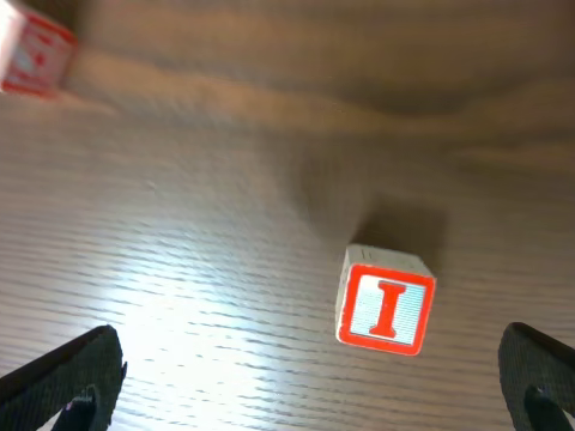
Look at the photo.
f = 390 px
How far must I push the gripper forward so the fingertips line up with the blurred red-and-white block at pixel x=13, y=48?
0.075 meters
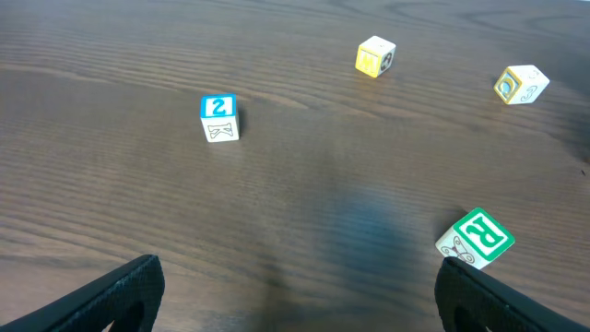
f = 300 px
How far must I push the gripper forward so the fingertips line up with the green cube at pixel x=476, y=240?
0.080 meters
